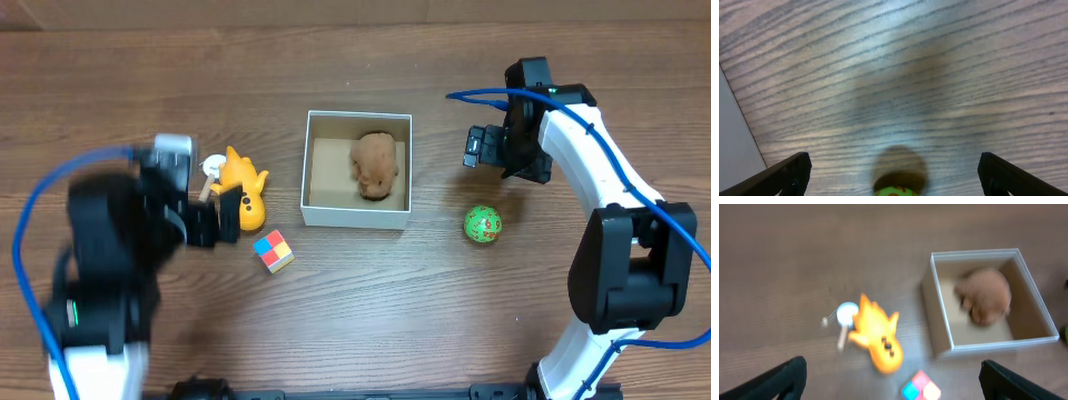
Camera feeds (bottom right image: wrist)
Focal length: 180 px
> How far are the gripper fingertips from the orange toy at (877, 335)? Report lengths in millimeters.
233 millimeters
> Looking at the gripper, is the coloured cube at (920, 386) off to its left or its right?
right
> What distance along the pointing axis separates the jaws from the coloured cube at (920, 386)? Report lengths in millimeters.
136 millimeters
